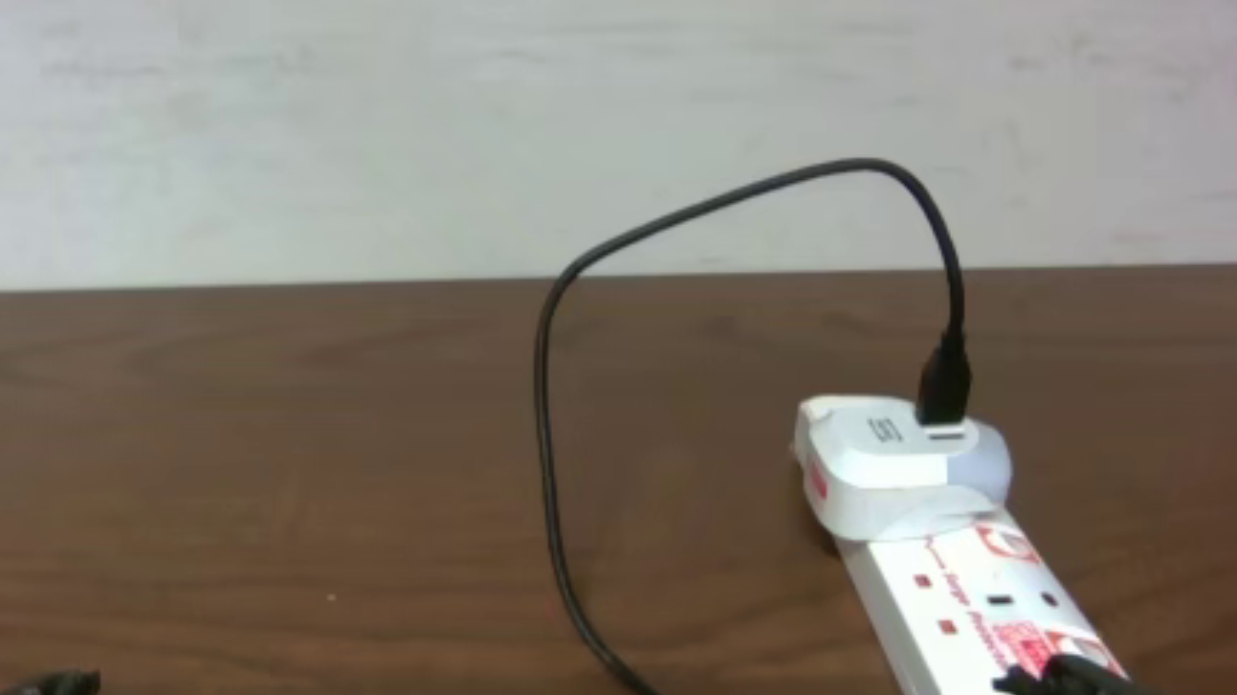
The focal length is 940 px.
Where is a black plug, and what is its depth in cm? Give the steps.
Pixel: (942, 392)
Edges: (937, 426), (953, 335)
Size in pixels = √((953 - 937)² + (426 - 335)²) = 92 px
True size ≈ 3.4 cm
Depth = focal length · true size / size in pixels = 940 · 3.4 / 92 = 34.7 cm
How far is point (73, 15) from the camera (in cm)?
53.8
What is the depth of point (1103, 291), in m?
0.565
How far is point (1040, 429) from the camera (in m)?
0.436
